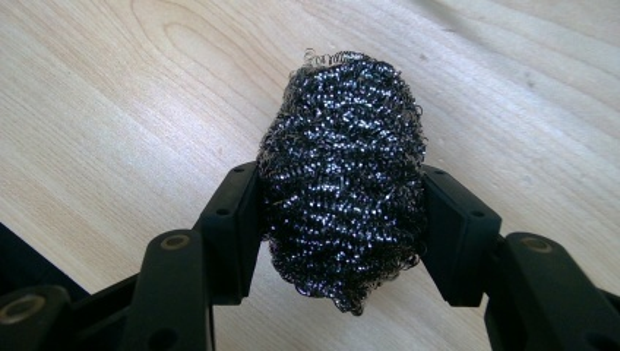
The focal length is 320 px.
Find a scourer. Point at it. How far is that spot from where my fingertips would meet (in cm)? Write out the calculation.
Where the fingertips would meet: pixel (334, 193), depth ≈ 11.2 cm
Scourer: pixel (342, 145), depth ≈ 7.2 cm
Forward = object depth - fingertip depth = 7.2 - 11.2 = -4.0 cm
Right of the fingertips ≈ -0.1 cm
Down from the fingertips ≈ -1.3 cm
Total distance = √(forward² + right² + down²) = √((-4.0)² + (-0.1)² + (-1.3)²) = 4.2 cm
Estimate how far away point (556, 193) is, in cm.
14.0
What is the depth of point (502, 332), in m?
0.063
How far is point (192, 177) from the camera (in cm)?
15.8
